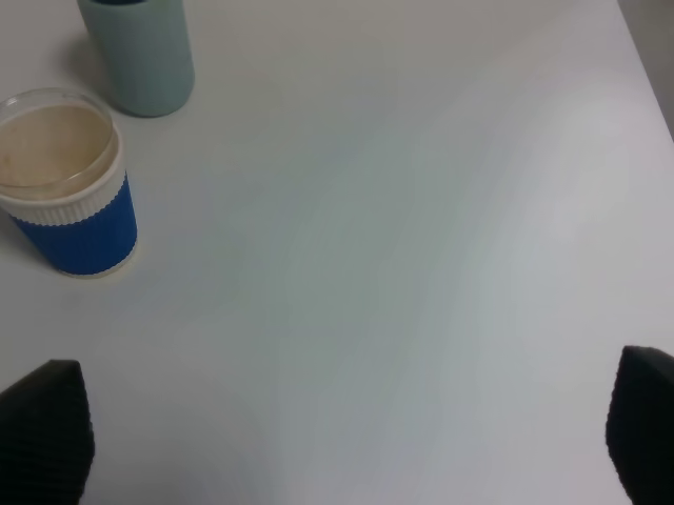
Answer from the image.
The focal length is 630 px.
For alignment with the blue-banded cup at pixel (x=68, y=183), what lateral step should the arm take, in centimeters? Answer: Left: 13.3 centimeters.
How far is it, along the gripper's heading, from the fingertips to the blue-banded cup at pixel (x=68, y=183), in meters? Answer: Approx. 0.203 meters.
